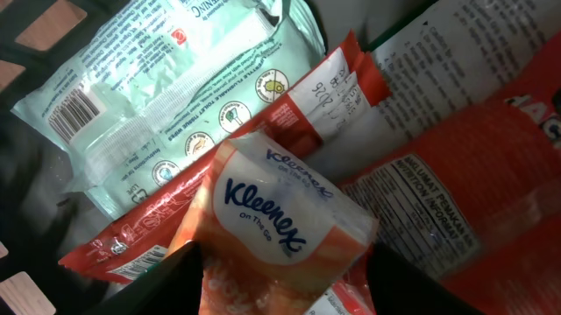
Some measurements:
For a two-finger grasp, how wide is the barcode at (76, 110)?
13 millimeters

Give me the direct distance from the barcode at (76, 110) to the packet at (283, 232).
100 millimeters

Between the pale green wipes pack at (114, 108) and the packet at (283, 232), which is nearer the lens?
The packet

